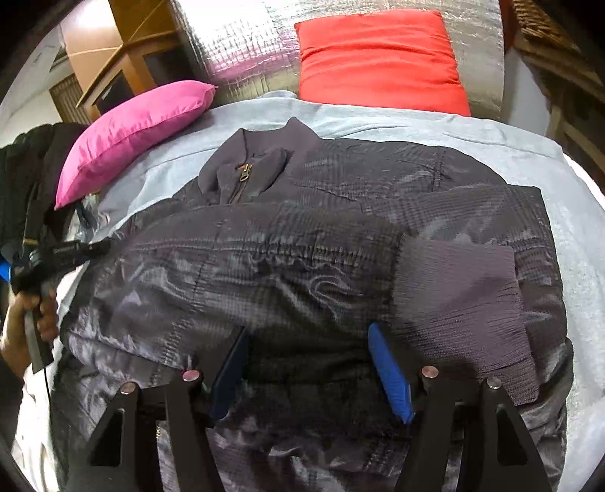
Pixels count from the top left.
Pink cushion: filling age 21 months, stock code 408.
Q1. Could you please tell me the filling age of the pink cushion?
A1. 21 months

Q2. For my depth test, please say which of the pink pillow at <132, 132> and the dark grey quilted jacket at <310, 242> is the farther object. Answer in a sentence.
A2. In this photo, of the pink pillow at <132, 132> and the dark grey quilted jacket at <310, 242>, the more distant one is the pink pillow.

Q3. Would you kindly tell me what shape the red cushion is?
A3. Roughly rectangular, with rounded edges

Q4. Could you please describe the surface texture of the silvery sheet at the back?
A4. Shiny and crinkled

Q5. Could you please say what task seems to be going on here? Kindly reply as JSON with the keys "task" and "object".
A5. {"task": "handling or folding a garment with grippers", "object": "dark jacket"}

